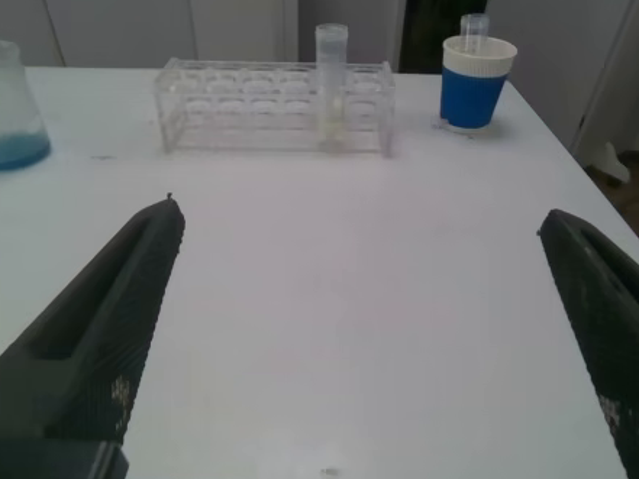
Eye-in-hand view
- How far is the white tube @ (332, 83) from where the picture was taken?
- It's roughly 47 cm from the lens.
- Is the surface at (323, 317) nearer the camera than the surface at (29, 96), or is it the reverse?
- Going with the surface at (323, 317).
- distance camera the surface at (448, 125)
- Looks like 55 cm.
